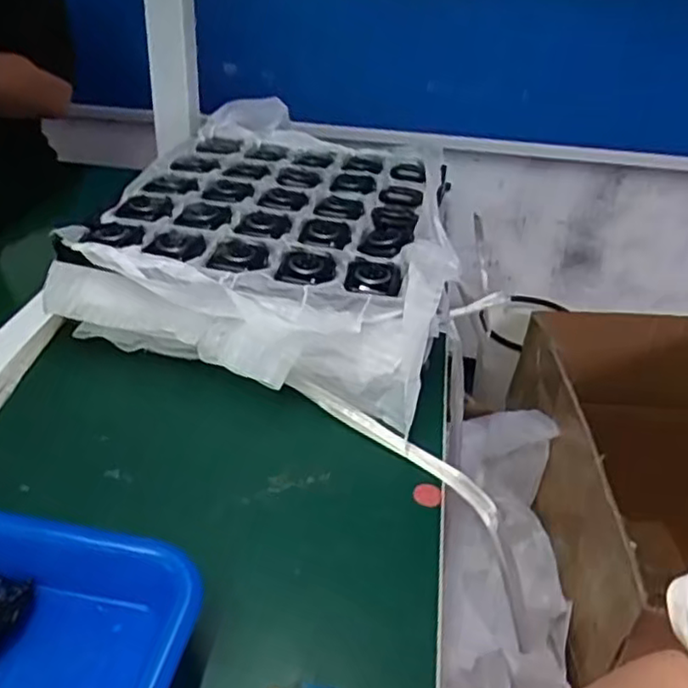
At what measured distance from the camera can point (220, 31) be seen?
114.7 cm

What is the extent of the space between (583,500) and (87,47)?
1.048 m

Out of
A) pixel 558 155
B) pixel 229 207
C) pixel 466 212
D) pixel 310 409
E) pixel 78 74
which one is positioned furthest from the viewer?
pixel 78 74

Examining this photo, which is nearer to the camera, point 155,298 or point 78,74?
point 155,298

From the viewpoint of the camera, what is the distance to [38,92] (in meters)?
1.023

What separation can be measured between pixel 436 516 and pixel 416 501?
1.4cm

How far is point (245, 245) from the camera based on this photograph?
1.611 ft

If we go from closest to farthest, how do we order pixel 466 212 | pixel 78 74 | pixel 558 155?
1. pixel 558 155
2. pixel 466 212
3. pixel 78 74

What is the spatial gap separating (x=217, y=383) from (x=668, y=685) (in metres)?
0.295

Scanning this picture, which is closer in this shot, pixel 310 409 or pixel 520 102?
pixel 310 409

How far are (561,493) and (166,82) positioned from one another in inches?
26.30

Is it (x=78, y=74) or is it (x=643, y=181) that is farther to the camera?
(x=78, y=74)

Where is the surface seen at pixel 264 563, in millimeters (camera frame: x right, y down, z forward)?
(-41, 114, 352)

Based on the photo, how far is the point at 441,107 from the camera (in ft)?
3.059

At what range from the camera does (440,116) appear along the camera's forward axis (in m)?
0.955

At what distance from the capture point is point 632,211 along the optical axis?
106.0 centimetres

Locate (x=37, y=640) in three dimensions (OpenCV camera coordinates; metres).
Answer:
(-0.129, 0.125, 0.286)

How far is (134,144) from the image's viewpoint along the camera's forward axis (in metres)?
1.175

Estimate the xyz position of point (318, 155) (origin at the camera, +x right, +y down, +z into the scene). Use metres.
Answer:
(-0.024, -0.175, 0.632)

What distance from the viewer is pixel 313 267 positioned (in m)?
0.470

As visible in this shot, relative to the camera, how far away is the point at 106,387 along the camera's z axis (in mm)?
446

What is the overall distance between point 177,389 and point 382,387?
0.134m

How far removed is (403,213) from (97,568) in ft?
1.133
